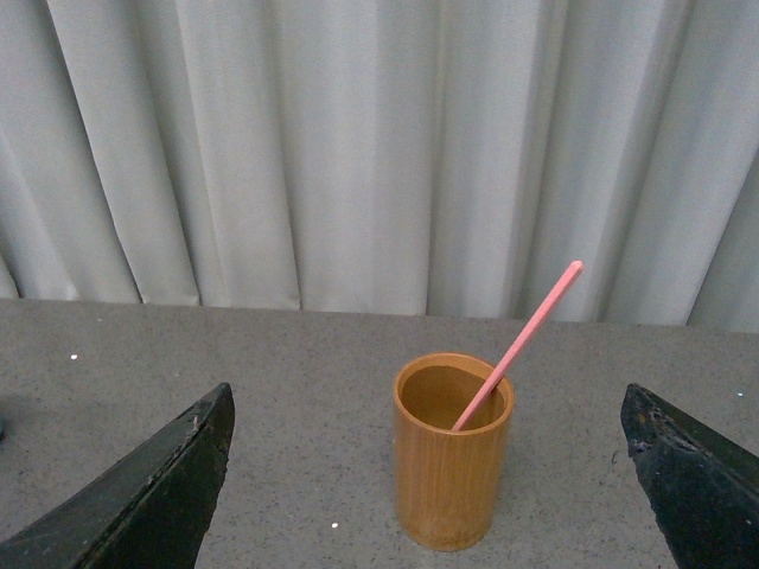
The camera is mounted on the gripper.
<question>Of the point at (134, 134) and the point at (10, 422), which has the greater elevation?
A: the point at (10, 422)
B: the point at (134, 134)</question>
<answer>B</answer>
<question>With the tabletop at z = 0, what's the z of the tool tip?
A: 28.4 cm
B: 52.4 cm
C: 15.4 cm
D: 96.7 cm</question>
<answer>A</answer>
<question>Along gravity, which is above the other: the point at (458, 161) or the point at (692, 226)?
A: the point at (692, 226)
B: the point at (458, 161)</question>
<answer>B</answer>
